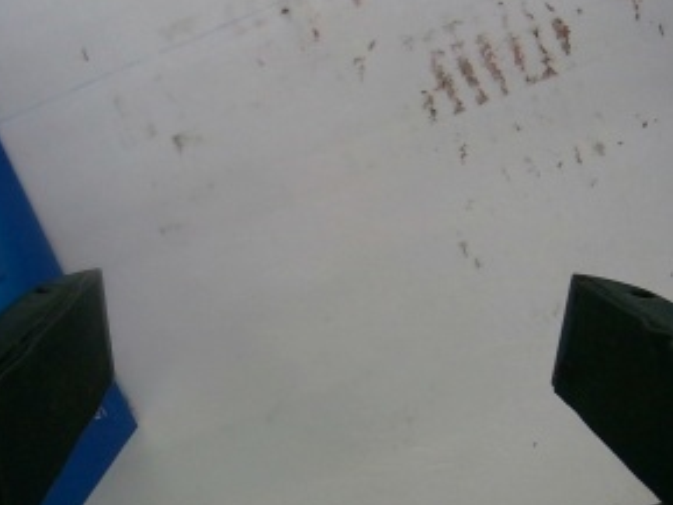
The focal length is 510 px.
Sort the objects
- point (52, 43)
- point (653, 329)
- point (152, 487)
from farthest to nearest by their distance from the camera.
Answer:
point (152, 487), point (52, 43), point (653, 329)

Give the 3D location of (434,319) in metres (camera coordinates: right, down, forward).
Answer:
(0.047, 0.033, 0.253)

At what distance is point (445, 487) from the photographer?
26.4 cm

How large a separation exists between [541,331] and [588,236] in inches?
1.98

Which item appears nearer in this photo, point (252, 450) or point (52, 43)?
point (52, 43)

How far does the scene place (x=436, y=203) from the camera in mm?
245

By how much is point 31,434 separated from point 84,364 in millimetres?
18

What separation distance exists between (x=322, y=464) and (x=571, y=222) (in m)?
0.170

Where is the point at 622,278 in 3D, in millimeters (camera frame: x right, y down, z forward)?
(136, 12, 258)

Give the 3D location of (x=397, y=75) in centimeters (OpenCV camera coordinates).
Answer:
(2.7, -8.1, 23.6)

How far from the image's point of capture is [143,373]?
0.244 metres

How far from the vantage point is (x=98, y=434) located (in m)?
0.208

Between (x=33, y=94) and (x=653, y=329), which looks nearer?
(x=653, y=329)

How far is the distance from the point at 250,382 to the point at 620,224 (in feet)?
0.633

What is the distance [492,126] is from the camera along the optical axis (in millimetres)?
243

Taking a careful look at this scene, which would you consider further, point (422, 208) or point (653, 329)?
point (422, 208)

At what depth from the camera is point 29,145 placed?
225 mm

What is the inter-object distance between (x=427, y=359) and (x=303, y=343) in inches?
2.41

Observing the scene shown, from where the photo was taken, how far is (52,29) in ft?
0.722

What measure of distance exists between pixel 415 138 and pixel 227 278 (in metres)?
0.111

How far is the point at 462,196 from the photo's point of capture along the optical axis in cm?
24.6

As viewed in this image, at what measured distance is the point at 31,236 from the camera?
0.715 ft

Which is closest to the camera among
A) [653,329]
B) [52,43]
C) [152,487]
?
[653,329]
